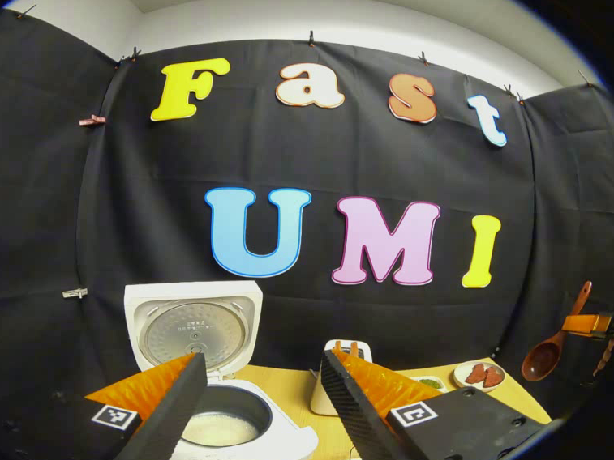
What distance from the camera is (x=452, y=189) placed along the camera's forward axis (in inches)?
32.63

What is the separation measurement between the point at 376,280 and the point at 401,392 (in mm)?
743

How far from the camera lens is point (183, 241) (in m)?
0.747

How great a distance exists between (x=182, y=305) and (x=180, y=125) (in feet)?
2.327

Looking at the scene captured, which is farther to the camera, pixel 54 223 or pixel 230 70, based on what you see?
pixel 230 70

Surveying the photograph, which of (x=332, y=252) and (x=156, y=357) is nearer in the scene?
(x=156, y=357)

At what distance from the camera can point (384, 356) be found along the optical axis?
0.803 meters

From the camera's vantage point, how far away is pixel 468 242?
2.738 feet

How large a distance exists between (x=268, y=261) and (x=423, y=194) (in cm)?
57.6

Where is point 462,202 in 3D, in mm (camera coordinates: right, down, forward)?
(580, -117, 831)

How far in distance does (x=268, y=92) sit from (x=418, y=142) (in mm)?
556

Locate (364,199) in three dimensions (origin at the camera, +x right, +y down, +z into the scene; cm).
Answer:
(18.3, -10.7, 79.9)

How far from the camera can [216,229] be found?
757 millimetres

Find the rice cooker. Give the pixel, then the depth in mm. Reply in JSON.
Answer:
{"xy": [223, 419], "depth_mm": 377}

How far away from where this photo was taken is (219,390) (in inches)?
15.48

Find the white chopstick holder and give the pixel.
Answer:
(326, 394)

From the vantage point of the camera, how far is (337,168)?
2.614 feet

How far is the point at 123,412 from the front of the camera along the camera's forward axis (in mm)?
54
